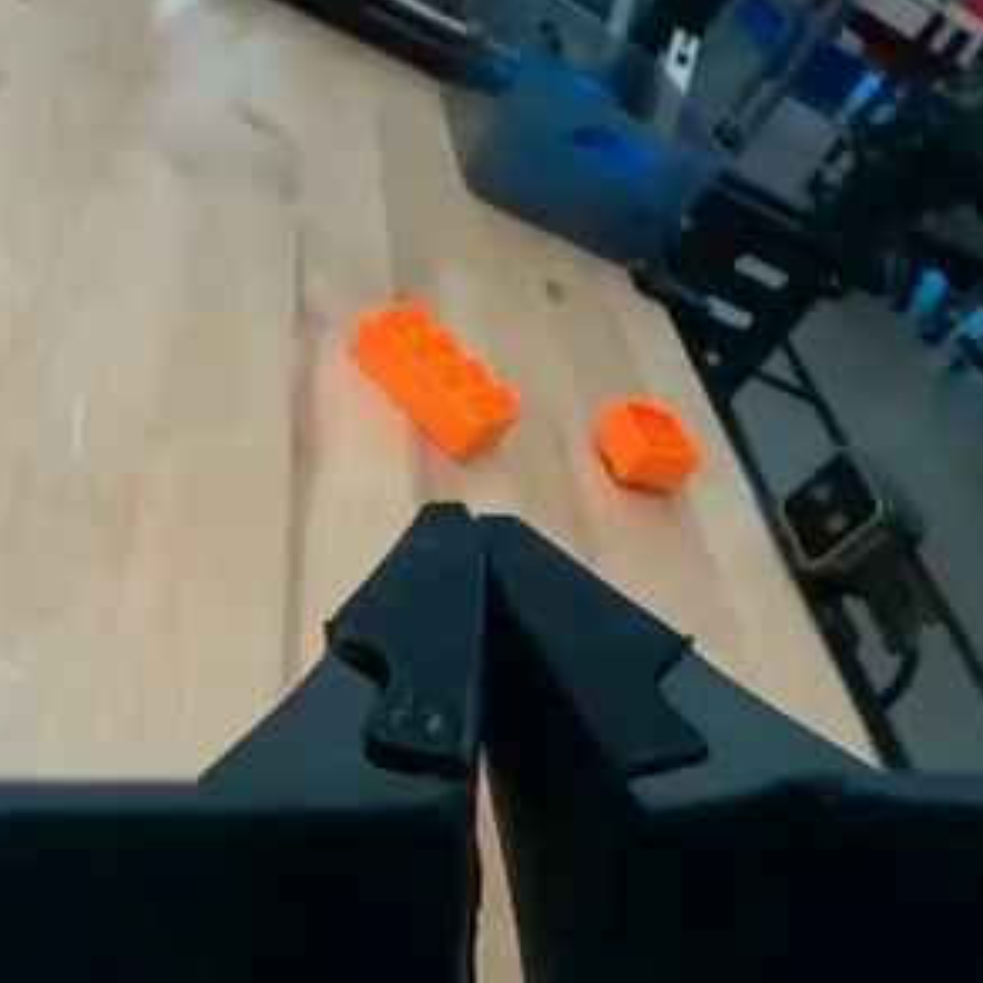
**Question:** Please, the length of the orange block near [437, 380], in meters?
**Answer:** 0.071 meters

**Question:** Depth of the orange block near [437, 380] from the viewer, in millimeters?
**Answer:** 416 millimeters

